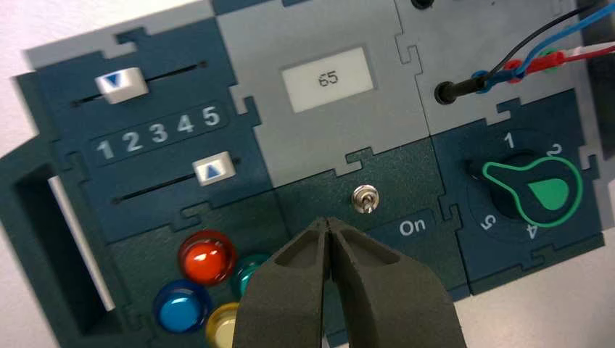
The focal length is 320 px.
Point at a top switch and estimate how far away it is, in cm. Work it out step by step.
Position in the image: (363, 199)
Edge pixels: (365, 184), (365, 213)
Apparent size = 213 - 184 = 29 px
Real size ≈ 1.7 cm
Depth = focal length · real size / apparent size = 320 · 1.7 / 29 = 18.8 cm
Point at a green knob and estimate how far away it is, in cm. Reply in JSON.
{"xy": [538, 192], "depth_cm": 17.8}
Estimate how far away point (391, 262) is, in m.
0.090
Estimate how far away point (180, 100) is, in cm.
17.1
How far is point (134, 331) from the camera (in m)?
0.182
